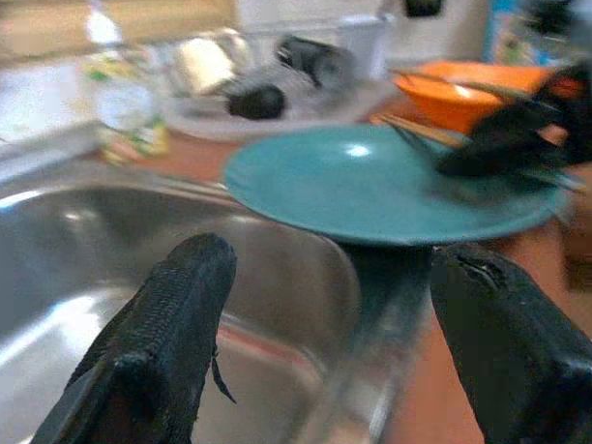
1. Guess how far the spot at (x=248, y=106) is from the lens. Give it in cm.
about 47.6 cm
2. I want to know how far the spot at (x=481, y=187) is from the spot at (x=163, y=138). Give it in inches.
about 14.2 in
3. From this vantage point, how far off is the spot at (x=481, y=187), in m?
about 0.291 m
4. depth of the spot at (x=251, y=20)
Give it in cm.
about 80.0 cm
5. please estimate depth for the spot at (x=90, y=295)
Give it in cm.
about 44.1 cm
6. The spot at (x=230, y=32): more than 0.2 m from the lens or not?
yes
